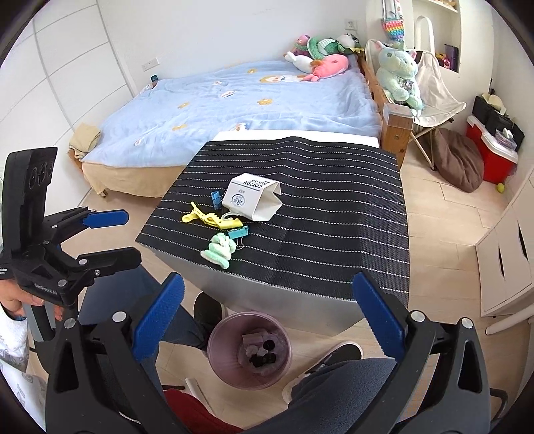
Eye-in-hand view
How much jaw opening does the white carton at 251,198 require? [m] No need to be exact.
About 0.08 meters.
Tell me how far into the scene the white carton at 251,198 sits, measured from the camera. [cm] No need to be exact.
I'd estimate 26 centimeters.
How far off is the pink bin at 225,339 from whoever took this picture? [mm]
501 millimeters or so.
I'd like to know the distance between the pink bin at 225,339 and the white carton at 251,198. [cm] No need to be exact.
46 centimeters
